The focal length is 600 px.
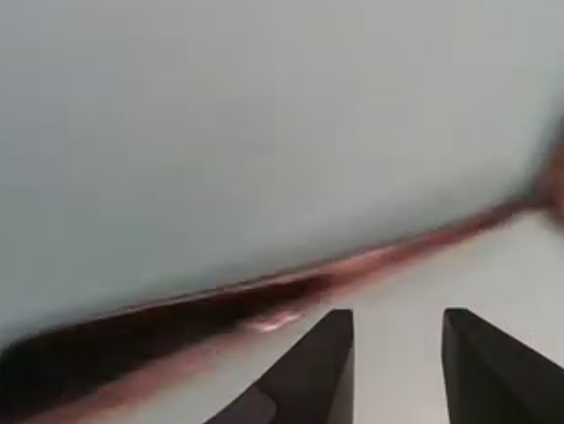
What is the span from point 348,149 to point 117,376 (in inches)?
2.57

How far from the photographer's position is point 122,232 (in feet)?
0.364

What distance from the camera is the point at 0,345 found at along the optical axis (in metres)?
0.104

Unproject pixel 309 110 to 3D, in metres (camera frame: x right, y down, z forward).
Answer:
(0.006, -0.021, 0.124)

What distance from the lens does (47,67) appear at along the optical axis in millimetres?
102

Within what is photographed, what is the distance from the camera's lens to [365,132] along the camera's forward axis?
0.131m

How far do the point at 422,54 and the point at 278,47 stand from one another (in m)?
0.037

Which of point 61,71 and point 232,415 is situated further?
point 61,71

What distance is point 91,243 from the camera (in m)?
0.109

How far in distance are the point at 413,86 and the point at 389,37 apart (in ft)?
0.041

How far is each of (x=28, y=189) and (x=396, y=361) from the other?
91 millimetres

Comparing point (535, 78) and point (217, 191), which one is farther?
point (535, 78)

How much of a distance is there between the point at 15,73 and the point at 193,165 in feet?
0.107

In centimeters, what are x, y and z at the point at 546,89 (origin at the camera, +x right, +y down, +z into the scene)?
(7.1, -3.3, 15.6)

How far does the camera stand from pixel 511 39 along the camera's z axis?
0.147m

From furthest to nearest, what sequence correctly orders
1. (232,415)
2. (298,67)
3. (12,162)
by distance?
(298,67) → (12,162) → (232,415)

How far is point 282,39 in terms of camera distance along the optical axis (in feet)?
0.391

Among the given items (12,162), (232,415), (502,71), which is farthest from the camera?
(502,71)

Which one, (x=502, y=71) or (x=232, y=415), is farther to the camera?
(x=502, y=71)

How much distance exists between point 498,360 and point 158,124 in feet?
0.232

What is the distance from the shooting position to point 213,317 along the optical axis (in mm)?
122

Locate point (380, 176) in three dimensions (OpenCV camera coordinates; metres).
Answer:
(0.023, -0.008, 0.135)

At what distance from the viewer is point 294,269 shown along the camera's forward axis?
0.426ft
